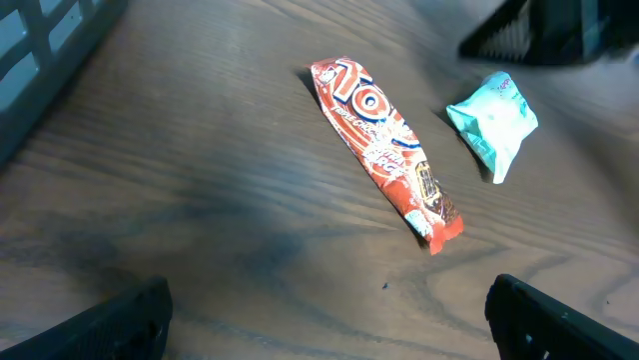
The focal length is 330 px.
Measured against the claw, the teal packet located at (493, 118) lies right.
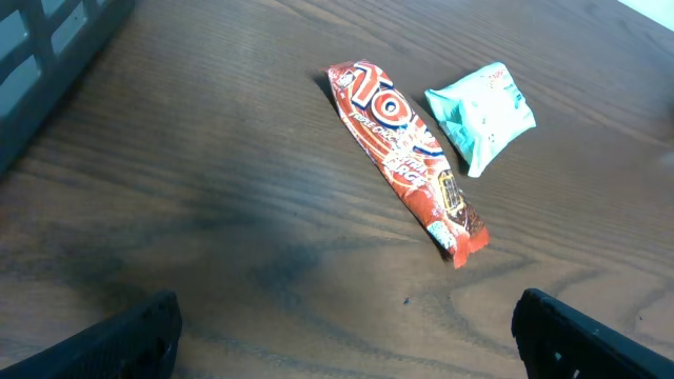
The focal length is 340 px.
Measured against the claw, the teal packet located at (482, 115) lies right.
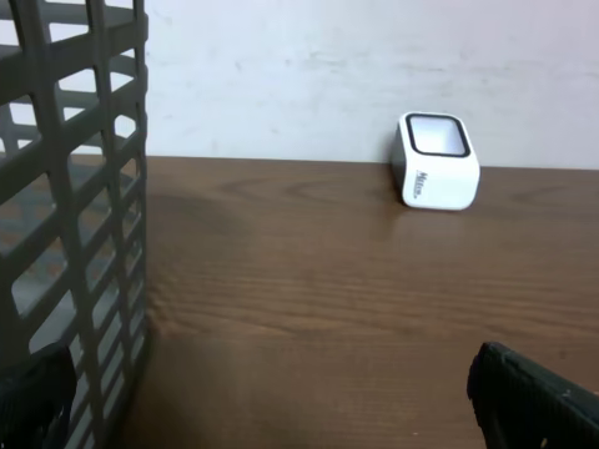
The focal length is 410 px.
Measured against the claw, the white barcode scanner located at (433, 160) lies right.
